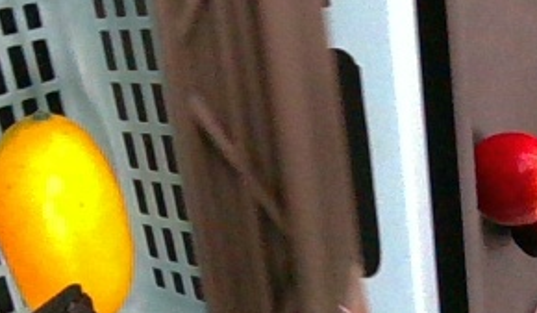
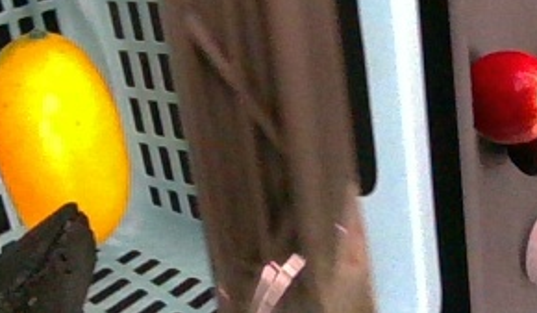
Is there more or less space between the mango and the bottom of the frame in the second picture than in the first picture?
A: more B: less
A
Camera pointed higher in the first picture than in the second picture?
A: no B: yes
B
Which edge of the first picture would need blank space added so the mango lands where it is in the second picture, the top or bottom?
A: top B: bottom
B
